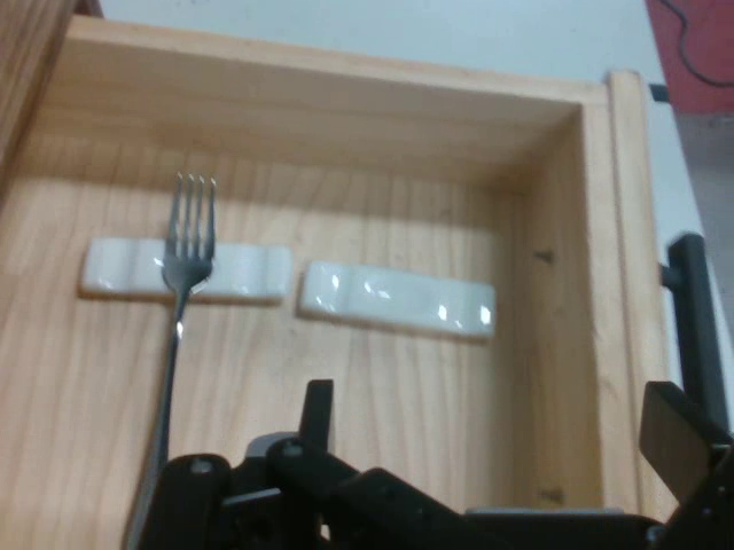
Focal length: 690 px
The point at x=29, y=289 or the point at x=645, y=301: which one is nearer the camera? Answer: the point at x=645, y=301
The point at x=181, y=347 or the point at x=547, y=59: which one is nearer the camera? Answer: the point at x=181, y=347
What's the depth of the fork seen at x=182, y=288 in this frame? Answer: 378 mm
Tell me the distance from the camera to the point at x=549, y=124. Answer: 379 mm
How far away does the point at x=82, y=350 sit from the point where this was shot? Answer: 370 mm
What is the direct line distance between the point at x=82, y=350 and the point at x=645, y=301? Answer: 284 mm
